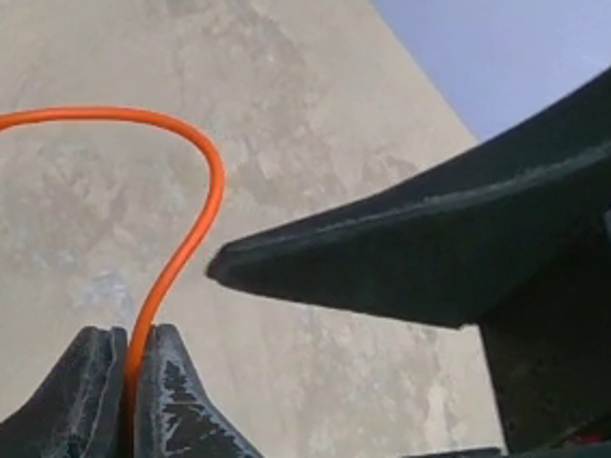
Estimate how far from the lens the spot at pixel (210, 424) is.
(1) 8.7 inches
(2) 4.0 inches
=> 2
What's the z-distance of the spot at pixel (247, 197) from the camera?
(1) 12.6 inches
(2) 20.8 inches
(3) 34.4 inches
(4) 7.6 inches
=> 2
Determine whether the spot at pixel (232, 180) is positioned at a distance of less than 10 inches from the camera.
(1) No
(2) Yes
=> 1
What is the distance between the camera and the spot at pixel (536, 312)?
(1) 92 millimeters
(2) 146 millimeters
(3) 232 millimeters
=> 3
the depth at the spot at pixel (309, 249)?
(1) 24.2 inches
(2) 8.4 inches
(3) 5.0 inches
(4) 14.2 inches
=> 2
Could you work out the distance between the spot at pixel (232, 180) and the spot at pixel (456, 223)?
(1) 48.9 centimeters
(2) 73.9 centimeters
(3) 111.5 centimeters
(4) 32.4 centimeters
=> 4
